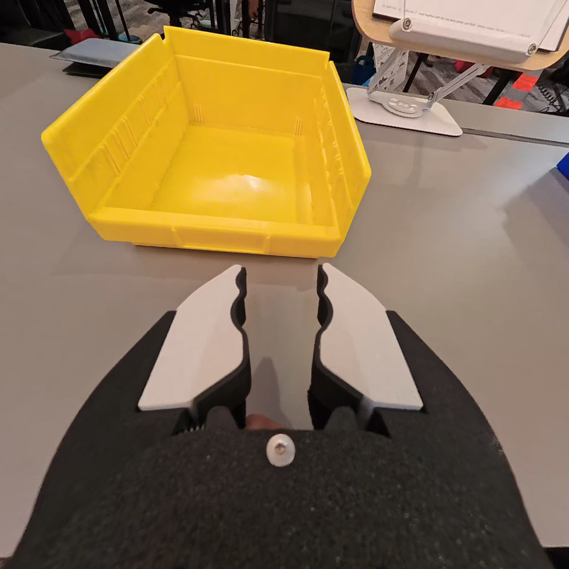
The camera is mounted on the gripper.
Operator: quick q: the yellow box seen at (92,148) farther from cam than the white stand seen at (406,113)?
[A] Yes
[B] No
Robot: B
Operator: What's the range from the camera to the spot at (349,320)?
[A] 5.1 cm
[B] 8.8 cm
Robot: B
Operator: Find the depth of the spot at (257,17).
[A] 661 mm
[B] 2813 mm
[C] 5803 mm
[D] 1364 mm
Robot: B
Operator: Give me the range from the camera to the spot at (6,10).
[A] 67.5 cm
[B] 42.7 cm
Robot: A
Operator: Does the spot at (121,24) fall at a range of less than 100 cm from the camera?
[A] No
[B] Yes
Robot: A
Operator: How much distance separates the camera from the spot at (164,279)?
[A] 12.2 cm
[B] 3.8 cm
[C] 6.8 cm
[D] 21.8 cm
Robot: D
